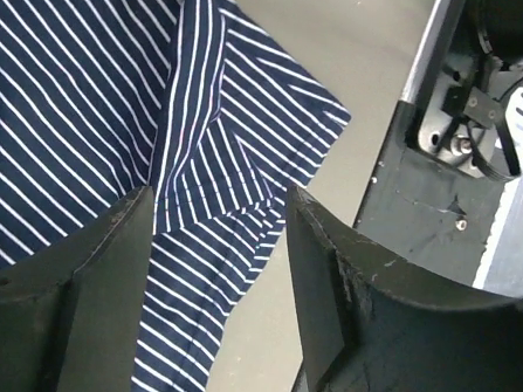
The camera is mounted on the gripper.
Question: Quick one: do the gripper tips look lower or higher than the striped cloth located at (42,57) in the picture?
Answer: Lower.

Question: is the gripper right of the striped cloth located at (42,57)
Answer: Yep.

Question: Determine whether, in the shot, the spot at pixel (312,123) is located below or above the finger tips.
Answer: Above.

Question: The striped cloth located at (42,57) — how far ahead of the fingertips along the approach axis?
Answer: Approx. 5.1 cm.

